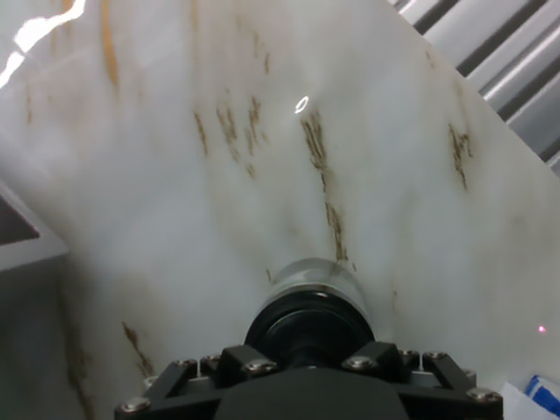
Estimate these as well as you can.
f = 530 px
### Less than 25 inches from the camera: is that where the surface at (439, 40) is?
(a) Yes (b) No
a

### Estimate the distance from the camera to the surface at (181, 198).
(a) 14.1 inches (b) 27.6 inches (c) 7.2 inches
a

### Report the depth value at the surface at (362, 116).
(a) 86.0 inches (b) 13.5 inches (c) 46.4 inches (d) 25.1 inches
b

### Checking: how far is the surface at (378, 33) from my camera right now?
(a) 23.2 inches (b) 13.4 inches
b

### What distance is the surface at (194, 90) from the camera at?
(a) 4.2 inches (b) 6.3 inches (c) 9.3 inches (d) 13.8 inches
d

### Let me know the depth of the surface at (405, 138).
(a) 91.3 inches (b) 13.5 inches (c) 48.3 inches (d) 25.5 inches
b

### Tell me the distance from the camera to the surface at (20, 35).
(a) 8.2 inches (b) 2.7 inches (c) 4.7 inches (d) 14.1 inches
d

